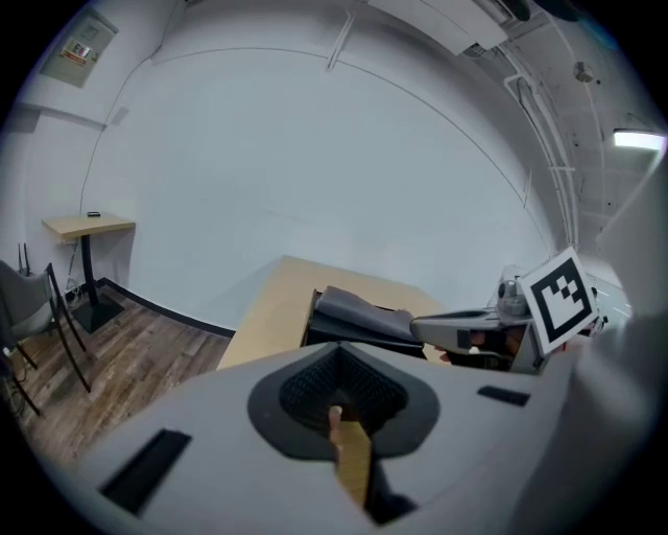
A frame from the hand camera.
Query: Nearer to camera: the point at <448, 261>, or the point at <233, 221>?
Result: point at <233, 221>
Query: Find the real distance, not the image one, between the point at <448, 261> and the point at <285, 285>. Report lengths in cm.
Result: 124.3
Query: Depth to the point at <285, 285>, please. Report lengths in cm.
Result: 53.5
